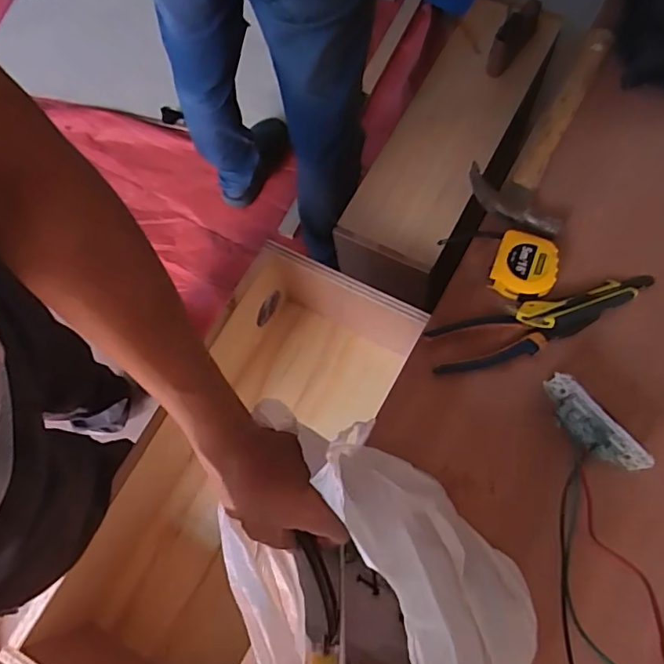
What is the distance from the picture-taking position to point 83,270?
0.310 meters

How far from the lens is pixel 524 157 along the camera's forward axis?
2.127ft

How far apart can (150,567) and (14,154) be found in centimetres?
73.9

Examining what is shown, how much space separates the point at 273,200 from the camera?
1.355 meters

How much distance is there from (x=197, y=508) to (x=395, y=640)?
468mm

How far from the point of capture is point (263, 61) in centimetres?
130.2

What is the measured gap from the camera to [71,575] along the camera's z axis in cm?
80.0

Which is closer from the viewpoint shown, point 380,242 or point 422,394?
point 422,394

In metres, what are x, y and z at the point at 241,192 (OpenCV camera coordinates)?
(-0.227, -0.353, 1.310)

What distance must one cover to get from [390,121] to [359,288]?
74.5cm

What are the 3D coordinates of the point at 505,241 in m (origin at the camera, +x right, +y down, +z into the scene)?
(0.193, -0.101, 0.576)

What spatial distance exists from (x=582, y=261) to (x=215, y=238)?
0.944 m

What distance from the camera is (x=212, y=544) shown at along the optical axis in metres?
0.842

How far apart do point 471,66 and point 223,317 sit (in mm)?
684

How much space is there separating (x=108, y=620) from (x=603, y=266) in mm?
847

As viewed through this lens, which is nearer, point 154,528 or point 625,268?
point 625,268

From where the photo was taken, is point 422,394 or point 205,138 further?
point 205,138

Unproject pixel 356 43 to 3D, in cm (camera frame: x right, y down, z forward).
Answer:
(3.5, -41.7, 74.6)

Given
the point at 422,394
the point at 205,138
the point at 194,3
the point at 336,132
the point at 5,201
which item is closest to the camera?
the point at 5,201

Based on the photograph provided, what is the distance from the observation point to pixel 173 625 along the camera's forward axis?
2.605 feet

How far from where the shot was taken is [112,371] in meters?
1.086

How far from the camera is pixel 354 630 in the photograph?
48.3 cm

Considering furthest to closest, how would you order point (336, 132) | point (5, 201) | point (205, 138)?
point (205, 138) → point (336, 132) → point (5, 201)
